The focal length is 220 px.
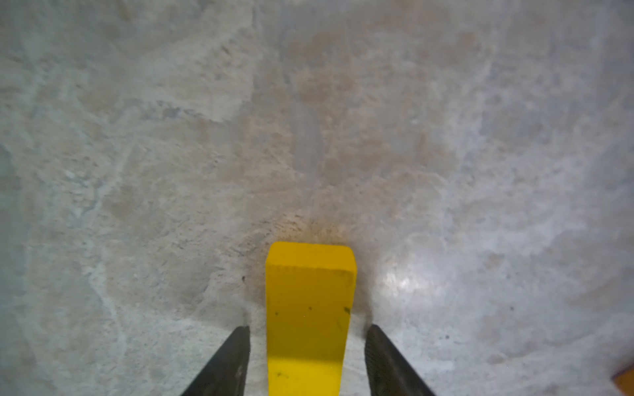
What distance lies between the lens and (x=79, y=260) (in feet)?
0.287

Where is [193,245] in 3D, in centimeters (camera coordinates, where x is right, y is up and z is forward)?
(-4.2, -1.3, 8.3)

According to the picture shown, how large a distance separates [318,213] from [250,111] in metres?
0.037

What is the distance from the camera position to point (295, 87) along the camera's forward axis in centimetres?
6.4

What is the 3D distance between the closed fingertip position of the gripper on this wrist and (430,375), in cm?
5.9

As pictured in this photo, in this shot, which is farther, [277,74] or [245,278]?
[245,278]

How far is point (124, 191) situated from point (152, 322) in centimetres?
5.6

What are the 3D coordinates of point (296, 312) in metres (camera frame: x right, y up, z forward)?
(-0.004, -0.032, 0.073)

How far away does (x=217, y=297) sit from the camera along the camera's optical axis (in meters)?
0.090

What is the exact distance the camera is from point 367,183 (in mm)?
72

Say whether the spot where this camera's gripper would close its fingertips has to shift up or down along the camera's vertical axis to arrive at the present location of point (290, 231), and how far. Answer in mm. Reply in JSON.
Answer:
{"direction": "up", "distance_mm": 43}

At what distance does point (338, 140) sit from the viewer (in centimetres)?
6.8

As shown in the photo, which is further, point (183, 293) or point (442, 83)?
point (183, 293)

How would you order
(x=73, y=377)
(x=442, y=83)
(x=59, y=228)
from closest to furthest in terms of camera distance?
1. (x=442, y=83)
2. (x=59, y=228)
3. (x=73, y=377)

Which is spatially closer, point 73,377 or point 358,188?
point 358,188

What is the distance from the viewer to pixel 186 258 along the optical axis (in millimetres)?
85

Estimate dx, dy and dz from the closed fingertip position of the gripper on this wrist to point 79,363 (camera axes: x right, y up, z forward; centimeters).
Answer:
(-11.2, -2.1, 1.2)

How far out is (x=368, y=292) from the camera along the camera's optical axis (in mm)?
86

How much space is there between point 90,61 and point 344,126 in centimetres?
7.5

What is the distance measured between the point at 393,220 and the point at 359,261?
18 mm

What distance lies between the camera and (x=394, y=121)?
66 millimetres

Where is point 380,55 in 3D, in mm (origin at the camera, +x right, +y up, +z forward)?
(20, 39, 61)

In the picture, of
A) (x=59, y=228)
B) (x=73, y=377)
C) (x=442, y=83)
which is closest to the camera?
(x=442, y=83)

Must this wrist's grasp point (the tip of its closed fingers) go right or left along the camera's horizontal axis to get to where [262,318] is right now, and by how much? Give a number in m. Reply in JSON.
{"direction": "left", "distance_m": 0.019}

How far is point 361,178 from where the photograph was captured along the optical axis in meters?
0.072

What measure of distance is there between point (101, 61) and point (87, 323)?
0.336 ft
